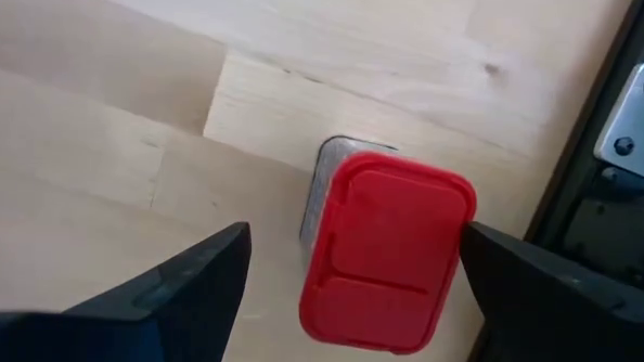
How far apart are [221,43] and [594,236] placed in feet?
0.672

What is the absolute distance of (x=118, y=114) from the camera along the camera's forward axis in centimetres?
18.2

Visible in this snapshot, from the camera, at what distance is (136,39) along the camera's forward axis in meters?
0.176

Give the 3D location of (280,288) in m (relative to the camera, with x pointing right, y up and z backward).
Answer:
(-0.024, -0.062, -0.204)

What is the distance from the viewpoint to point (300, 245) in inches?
7.84

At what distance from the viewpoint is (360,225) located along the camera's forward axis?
0.351ft

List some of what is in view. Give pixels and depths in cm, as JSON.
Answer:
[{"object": "wooden worktop", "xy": [114, 145], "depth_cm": 18.5}]

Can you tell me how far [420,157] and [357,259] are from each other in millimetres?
100

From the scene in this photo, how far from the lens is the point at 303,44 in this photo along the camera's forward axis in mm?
179

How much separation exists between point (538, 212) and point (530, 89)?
6.9 centimetres

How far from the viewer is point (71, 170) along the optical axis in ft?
0.613

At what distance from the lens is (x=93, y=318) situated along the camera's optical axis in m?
0.042

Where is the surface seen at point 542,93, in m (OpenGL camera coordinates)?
(0.120, 0.047, -0.187)

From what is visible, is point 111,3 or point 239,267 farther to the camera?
point 111,3

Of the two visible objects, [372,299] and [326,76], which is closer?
[372,299]

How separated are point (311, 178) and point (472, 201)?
9.9 cm

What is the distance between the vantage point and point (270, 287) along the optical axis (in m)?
0.204

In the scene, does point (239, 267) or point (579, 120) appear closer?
point (239, 267)
